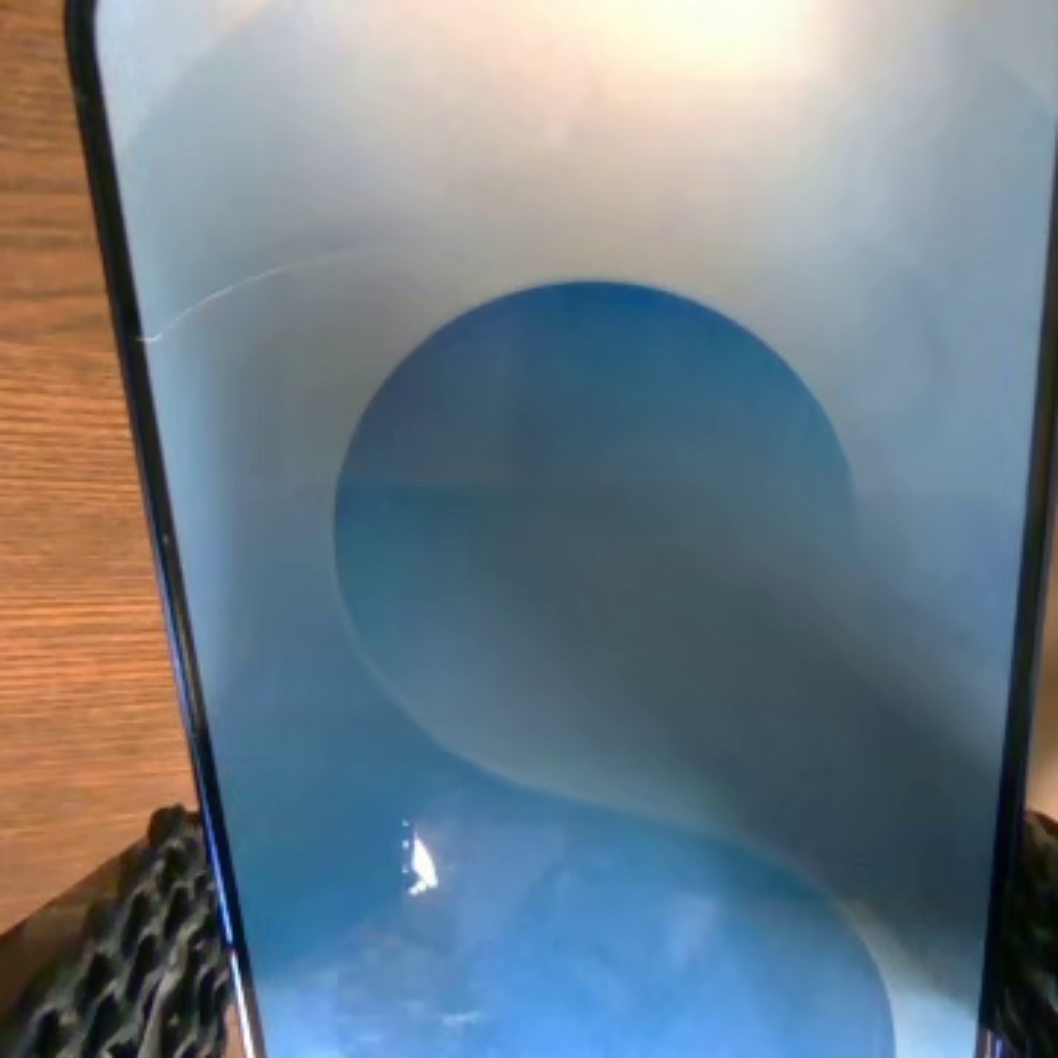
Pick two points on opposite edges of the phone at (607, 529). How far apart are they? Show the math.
Real size ≈ 7.6 cm
Edge pixels: (154, 529), (1047, 529)
Size in pixels = 1047 − 154 = 893 px
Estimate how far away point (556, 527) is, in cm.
8.0
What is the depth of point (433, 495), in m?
0.079
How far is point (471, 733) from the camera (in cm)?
8.5
